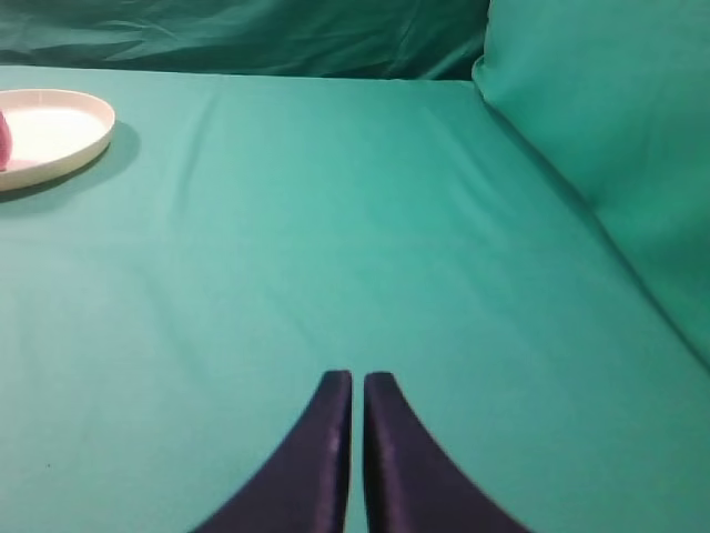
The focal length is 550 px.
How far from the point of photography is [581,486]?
0.827 ft

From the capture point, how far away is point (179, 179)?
0.46m

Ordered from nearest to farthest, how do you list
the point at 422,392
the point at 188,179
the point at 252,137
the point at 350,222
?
the point at 422,392 < the point at 350,222 < the point at 188,179 < the point at 252,137

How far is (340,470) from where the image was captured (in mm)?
86

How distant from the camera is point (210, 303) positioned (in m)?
0.34

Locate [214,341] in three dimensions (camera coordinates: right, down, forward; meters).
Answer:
(-0.080, 0.048, 0.315)

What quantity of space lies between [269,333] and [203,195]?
0.17m

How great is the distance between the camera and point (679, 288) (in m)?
0.34

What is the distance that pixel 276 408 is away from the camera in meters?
0.28

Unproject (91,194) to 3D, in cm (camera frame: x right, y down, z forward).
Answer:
(-20.7, -4.9, 43.6)

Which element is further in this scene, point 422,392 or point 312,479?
point 422,392

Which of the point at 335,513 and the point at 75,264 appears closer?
the point at 335,513

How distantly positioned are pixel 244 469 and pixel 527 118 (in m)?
0.43

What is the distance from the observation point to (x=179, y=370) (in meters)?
0.30

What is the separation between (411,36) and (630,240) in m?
0.42

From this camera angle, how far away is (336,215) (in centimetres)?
42.6

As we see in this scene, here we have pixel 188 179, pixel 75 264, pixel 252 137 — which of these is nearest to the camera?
pixel 75 264

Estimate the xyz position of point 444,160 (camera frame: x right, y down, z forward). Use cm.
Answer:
(8.4, -9.0, 50.9)

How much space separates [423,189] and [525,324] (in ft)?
0.55

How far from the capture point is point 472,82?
2.225ft

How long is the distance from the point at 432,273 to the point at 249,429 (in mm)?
164

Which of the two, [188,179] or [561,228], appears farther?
[188,179]

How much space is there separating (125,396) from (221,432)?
0.183 ft
